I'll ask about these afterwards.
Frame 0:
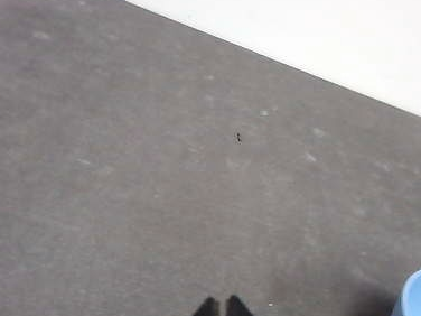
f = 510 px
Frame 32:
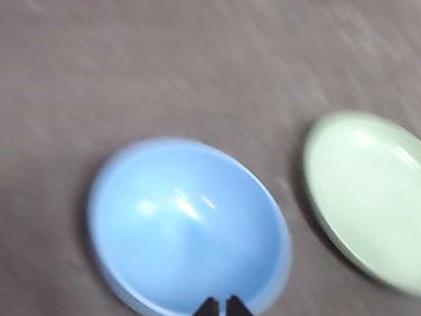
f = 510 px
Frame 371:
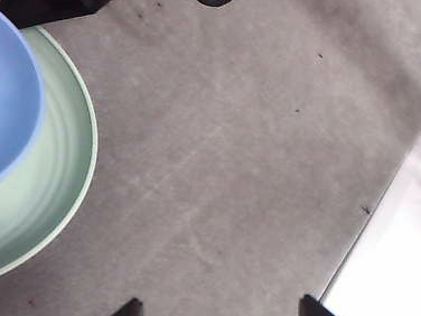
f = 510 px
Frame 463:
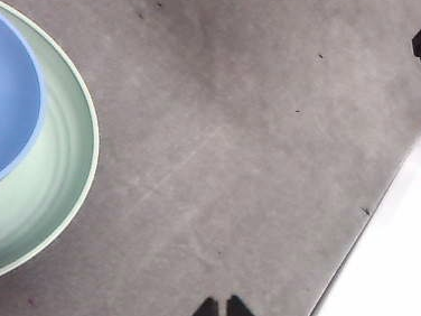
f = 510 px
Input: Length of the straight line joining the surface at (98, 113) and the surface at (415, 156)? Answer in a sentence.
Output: The distance of the surface at (98, 113) from the surface at (415, 156) is about 31.2 cm.
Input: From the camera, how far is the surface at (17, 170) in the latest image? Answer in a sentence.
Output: From where the picture was taken, the surface at (17, 170) in the latest image is about 30.4 cm away.
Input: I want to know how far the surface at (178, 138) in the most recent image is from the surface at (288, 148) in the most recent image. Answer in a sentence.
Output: In the real scene, the surface at (178, 138) in the most recent image and the surface at (288, 148) in the most recent image are separated by 10.0 cm, point to point.
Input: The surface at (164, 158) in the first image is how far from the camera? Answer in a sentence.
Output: Measured from the camera, the surface at (164, 158) in the first image is 39.9 cm away.
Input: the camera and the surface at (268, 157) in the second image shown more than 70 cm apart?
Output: no
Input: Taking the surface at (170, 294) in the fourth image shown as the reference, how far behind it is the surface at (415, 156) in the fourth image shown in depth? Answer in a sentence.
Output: The extra depth of the surface at (415, 156) in the fourth image shown over the surface at (170, 294) in the fourth image shown is 16.9 cm.
